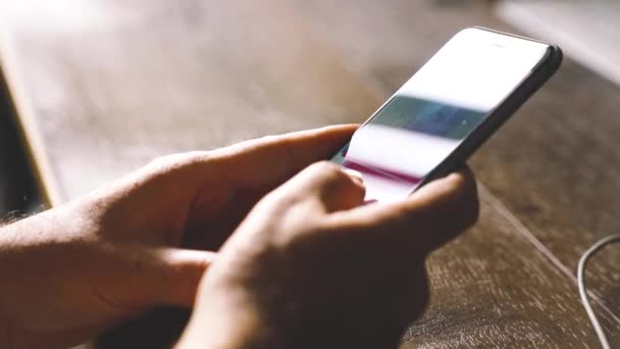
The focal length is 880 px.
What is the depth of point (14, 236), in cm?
37.2
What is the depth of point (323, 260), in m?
0.313
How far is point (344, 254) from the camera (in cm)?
31.6
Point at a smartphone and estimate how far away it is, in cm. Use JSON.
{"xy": [446, 111], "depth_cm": 39.4}
